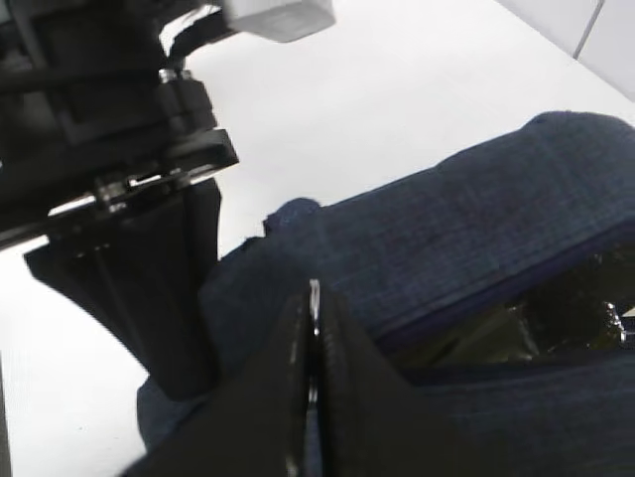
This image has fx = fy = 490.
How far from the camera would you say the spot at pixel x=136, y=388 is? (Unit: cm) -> 33.1 cm
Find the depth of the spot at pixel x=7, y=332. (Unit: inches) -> 14.2 in
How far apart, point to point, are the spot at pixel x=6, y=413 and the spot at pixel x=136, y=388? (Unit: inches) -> 3.4 in
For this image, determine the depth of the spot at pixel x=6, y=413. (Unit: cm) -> 32.4 cm
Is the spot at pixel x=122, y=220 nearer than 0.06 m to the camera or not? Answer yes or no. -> No
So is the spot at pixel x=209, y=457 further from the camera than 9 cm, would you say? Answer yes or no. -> No
